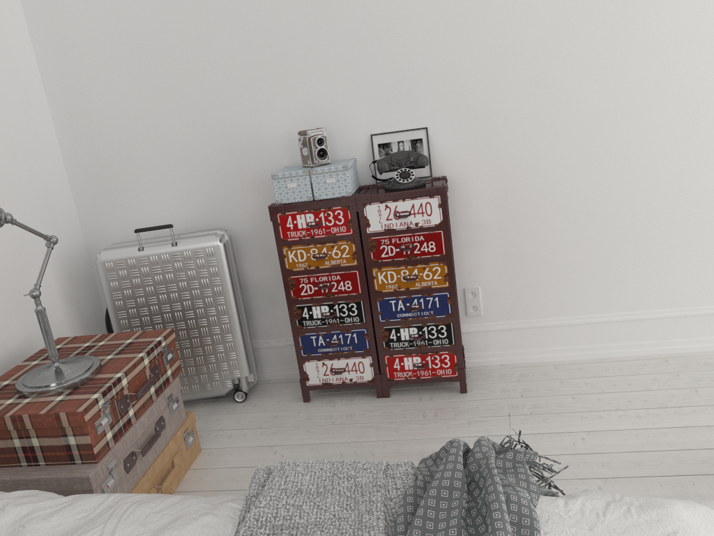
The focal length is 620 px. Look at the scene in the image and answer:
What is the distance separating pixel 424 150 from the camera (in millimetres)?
2734

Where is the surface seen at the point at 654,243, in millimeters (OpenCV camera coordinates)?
(1313, -106, 2730)

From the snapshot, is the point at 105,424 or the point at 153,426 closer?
the point at 105,424

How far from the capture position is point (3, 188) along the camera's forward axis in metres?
2.59

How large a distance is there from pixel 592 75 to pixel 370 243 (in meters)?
1.15

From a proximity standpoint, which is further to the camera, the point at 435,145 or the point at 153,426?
the point at 435,145

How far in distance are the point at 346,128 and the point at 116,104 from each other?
1094 mm

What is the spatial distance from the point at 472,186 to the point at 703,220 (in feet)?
3.28

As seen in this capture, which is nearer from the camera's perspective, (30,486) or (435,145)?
(30,486)

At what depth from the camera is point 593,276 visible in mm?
2808

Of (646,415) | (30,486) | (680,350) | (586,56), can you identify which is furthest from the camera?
(680,350)

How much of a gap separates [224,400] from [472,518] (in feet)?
6.84

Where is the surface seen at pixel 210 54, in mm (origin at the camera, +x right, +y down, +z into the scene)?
(-652, -950, 2759)

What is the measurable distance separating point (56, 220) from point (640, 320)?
109 inches

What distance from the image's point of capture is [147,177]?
9.74 ft

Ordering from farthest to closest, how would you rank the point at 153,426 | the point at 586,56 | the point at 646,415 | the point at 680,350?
the point at 680,350 > the point at 586,56 > the point at 646,415 > the point at 153,426

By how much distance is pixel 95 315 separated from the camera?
124 inches

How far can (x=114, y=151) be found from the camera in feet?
9.69

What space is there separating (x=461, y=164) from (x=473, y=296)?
0.63 metres

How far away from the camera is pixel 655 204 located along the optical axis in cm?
268

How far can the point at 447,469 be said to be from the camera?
3.93 ft

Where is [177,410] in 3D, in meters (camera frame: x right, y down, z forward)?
(-0.70, 0.56, 2.42)

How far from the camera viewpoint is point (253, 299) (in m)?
3.08
